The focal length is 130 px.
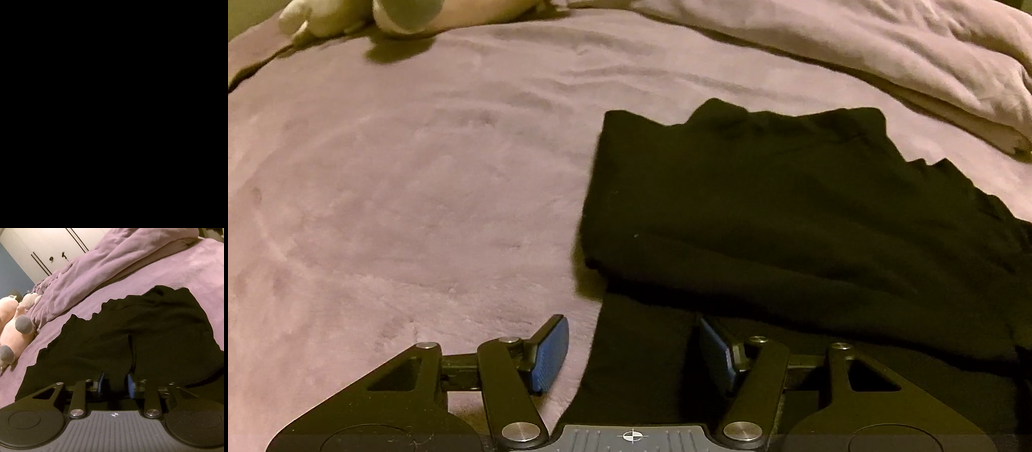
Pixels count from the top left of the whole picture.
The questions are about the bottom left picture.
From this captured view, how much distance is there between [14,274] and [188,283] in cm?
262.0

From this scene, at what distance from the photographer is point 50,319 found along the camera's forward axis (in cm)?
59.4

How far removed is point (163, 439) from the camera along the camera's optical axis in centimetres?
3.6

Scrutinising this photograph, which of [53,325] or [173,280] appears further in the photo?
[53,325]

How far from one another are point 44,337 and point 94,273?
1.107 feet

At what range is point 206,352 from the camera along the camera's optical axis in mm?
97

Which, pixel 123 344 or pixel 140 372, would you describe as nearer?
pixel 140 372

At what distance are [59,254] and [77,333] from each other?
2.10 metres

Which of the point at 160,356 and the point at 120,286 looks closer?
the point at 160,356

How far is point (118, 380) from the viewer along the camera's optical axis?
5.37 inches

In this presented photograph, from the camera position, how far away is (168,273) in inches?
10.44

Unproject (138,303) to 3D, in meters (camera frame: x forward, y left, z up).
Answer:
(0.223, -0.047, 0.067)

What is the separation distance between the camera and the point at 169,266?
0.30 m

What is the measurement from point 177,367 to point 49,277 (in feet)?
3.65

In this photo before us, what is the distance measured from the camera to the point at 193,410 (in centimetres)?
4.9

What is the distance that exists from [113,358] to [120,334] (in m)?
0.05

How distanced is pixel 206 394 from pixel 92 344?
172mm

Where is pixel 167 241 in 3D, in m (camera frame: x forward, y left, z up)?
(0.326, -0.195, 0.357)

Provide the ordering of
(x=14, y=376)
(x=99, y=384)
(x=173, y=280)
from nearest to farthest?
1. (x=99, y=384)
2. (x=173, y=280)
3. (x=14, y=376)

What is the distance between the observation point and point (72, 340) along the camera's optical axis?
289 mm

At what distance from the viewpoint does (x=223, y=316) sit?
127 mm

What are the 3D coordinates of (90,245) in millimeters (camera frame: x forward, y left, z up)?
(1561, 341, 1458)

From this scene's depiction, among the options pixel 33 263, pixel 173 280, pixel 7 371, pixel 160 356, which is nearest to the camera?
pixel 160 356
